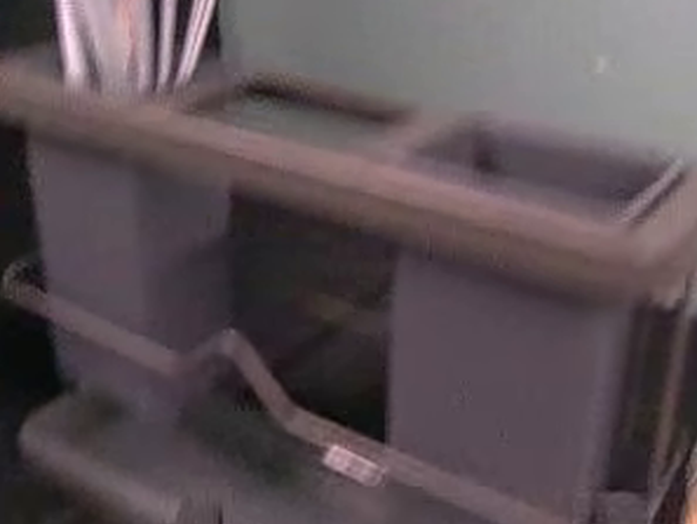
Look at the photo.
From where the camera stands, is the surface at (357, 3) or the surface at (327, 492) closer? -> the surface at (327, 492)
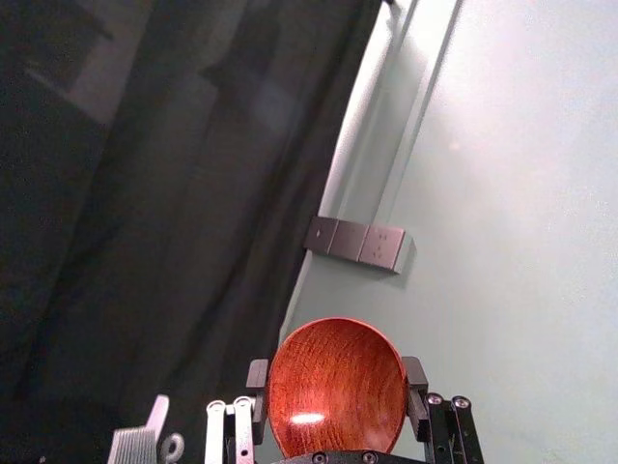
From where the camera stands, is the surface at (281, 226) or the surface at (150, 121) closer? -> the surface at (150, 121)
